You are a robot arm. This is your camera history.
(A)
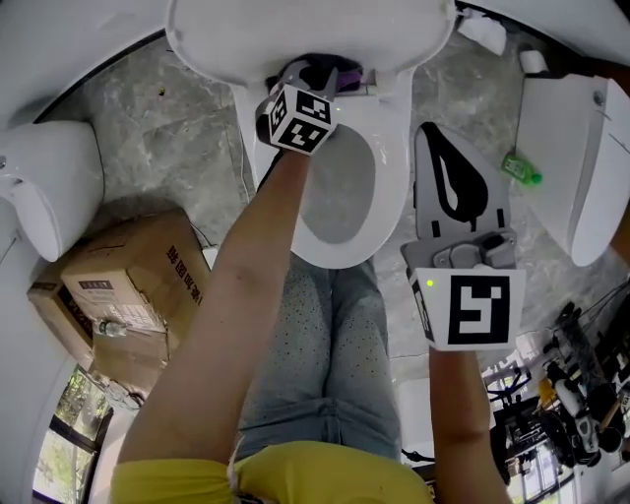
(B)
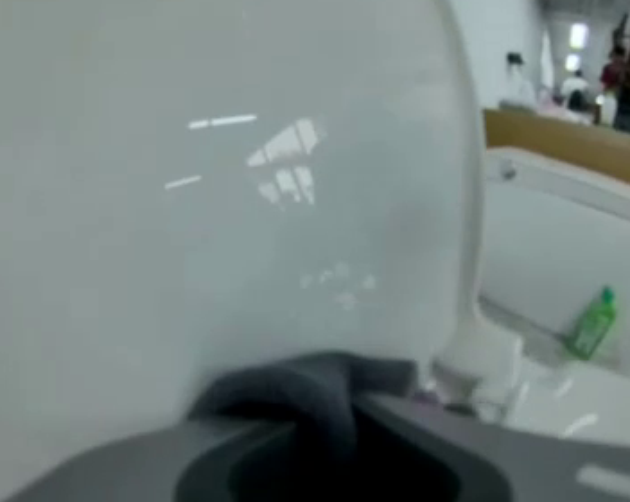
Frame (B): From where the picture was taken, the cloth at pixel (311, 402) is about 3 inches away.
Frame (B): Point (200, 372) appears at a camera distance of 3 inches.
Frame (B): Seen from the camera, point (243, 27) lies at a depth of 3 inches.
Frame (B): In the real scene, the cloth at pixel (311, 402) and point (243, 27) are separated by 5 inches, point to point.
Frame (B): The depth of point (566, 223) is 22 inches.
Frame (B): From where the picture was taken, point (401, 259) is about 6 inches away.
